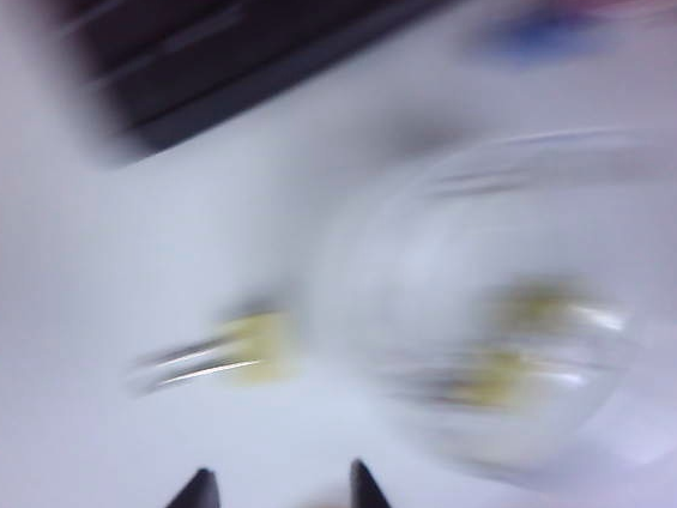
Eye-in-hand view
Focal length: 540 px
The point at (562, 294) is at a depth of 22.1 cm.
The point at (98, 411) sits 20.3 cm from the camera.
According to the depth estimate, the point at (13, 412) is 20.0 cm from the camera.
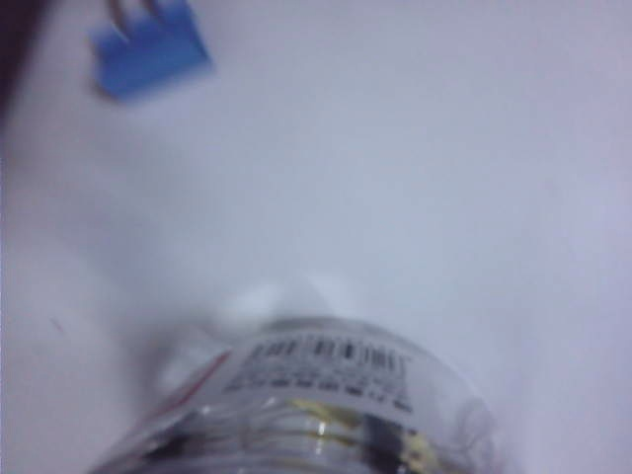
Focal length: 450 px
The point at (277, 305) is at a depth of 11.5 cm.
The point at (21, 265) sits 12.3 cm from the camera.
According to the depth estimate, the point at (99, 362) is 12.3 cm from the camera.
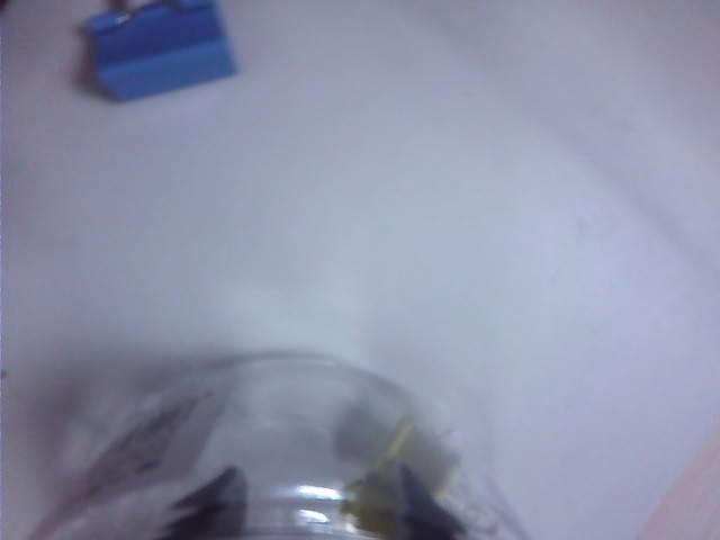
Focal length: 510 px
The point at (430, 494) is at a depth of 12.8 cm.
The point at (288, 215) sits 11.3 cm from the camera.
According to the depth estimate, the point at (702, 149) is 12.7 cm from the camera.
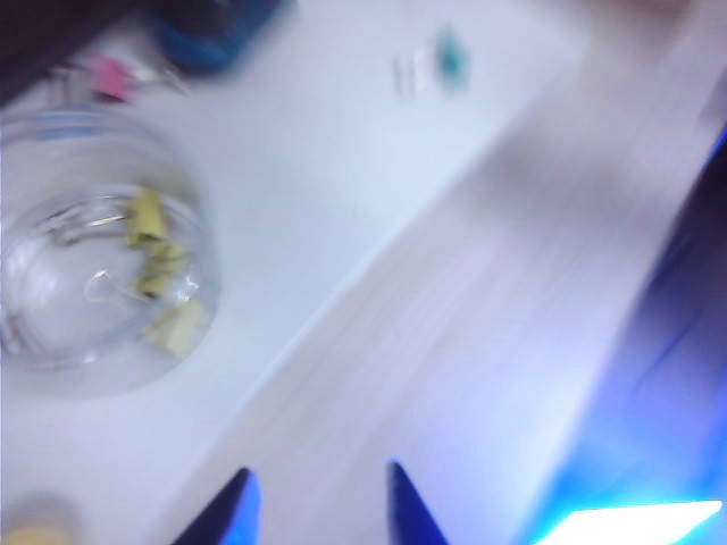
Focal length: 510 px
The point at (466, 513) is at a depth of 28.0 cm.
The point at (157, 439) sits 21.9 cm from the camera.
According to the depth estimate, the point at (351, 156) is 29.7 cm from the camera.
